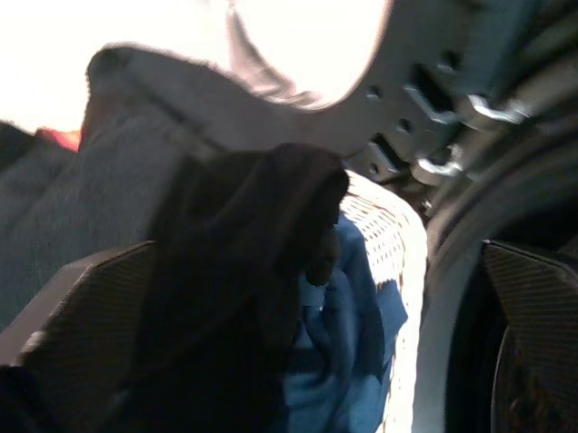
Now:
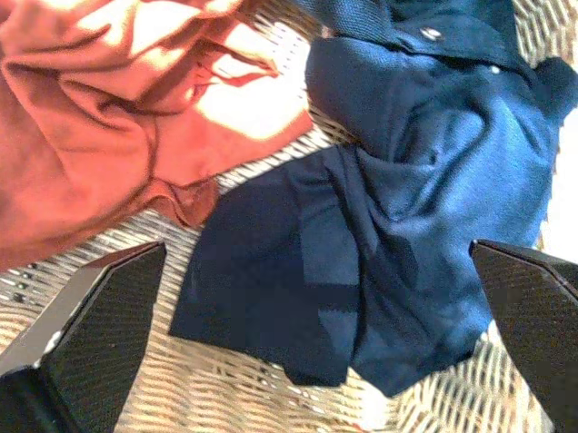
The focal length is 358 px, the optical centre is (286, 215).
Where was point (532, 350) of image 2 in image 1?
on the gripper
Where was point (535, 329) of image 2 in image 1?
on the gripper
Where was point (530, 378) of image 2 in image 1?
on the gripper
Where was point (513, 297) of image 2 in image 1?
on the gripper
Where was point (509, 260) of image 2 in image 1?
on the gripper
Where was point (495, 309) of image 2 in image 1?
on the gripper
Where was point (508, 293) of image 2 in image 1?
on the gripper
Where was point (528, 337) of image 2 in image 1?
on the gripper
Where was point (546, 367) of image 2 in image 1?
on the gripper
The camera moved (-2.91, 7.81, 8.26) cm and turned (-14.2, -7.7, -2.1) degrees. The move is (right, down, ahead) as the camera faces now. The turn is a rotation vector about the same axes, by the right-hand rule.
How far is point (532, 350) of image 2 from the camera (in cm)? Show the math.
In image 1: it moves with the camera, so can't triangulate
Depth ≈ 8.1 cm
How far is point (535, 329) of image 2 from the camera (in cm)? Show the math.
In image 1: it moves with the camera, so can't triangulate
Depth ≈ 7.9 cm
